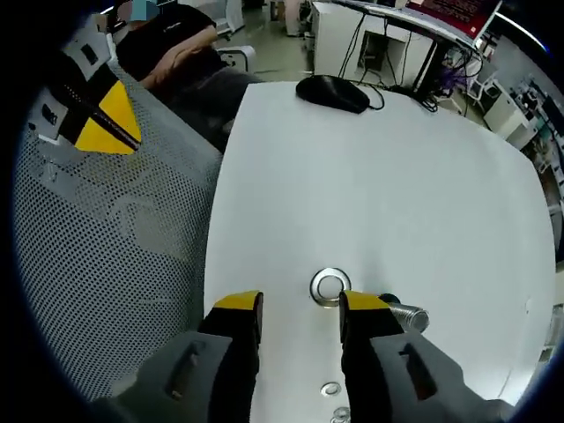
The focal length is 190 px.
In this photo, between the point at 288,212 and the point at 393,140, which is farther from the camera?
the point at 393,140

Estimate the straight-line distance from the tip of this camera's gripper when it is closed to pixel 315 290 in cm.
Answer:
2.8

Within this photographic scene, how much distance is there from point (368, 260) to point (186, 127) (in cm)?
22.8

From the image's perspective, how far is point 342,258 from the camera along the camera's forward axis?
6.34 inches

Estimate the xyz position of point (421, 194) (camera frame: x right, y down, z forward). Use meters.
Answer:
(0.154, -0.020, 0.184)

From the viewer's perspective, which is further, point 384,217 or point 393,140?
point 393,140

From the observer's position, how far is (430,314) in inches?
5.24

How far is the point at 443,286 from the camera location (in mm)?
143

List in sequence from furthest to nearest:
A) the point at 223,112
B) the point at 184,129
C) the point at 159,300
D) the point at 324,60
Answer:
the point at 324,60, the point at 223,112, the point at 184,129, the point at 159,300

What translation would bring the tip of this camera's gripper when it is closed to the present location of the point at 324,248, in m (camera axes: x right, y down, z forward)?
(0.017, -0.021, 0.037)

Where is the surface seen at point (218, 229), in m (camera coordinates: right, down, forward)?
(-0.074, 0.018, 0.173)

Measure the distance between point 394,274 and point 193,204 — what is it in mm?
220

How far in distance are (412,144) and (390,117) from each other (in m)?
0.06

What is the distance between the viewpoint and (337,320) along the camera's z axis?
0.459 feet

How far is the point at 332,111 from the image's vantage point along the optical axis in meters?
0.24

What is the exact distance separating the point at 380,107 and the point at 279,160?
0.647 ft

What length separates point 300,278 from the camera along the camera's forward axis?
0.510ft

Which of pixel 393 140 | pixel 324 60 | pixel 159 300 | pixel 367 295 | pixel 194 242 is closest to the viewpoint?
pixel 367 295

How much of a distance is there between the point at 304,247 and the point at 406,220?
0.371 feet

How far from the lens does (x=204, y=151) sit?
0.19 metres

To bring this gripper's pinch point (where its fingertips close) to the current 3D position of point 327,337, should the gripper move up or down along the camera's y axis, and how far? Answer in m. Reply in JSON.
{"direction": "down", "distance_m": 0.054}

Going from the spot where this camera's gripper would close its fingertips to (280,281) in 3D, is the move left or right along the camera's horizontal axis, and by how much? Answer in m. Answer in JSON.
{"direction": "left", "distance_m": 0.022}

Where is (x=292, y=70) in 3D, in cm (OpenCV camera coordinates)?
(-0.8, -163.1, 170.3)

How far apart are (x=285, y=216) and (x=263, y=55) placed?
9.393 feet

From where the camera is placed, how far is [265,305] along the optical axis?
0.15 meters

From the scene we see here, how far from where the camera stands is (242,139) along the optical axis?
8.53 inches
